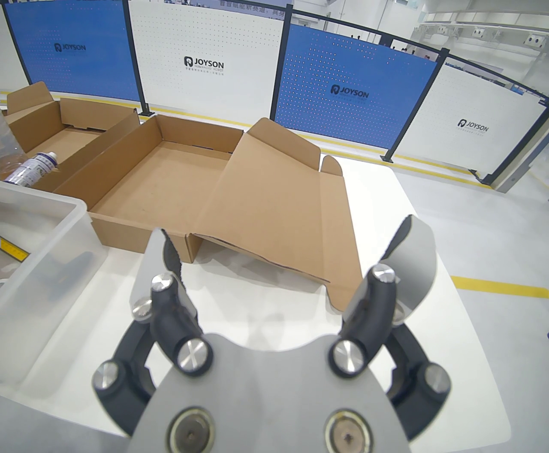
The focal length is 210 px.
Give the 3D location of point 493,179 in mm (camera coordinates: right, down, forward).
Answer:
(2849, -491, 2460)

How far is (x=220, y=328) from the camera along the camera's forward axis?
250 mm

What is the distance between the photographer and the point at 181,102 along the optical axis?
232.9 cm

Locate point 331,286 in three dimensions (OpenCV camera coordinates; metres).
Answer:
(0.088, 0.102, 0.306)

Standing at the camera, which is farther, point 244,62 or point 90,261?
point 244,62

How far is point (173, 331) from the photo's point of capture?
67mm

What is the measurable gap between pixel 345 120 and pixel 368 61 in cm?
57.7

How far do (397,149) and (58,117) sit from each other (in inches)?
115.06

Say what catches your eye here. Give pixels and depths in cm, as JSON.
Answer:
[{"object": "table", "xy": [257, 278], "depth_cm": 30.3}]

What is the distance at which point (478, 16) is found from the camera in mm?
2194

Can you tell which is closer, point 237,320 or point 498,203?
point 237,320

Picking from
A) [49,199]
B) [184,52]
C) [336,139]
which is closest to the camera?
[49,199]

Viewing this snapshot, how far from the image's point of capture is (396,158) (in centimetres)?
254.2

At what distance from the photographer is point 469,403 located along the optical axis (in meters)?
0.23

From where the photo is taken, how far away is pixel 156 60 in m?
2.02

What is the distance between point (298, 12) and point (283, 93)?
67.3 cm

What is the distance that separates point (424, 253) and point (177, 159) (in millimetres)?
498

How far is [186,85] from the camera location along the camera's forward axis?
2.18m
